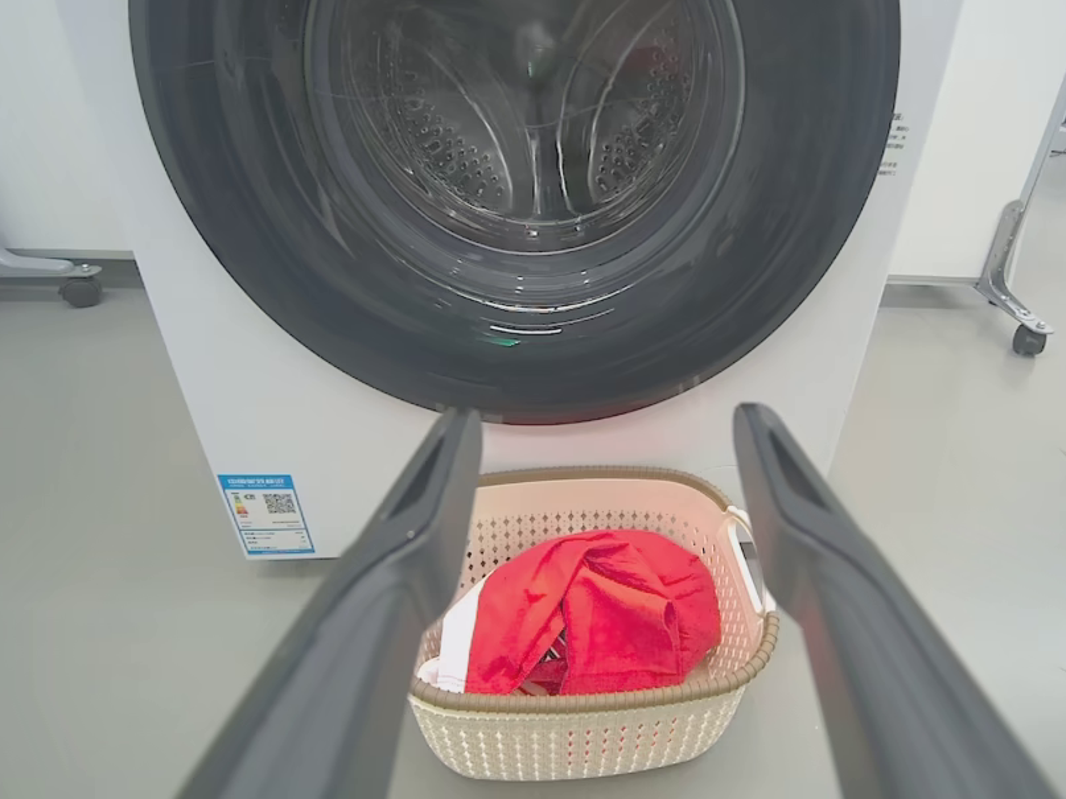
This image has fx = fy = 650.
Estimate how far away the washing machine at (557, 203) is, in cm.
50.4
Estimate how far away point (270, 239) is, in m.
0.479
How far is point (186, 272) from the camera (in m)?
0.506
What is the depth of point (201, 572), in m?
0.602
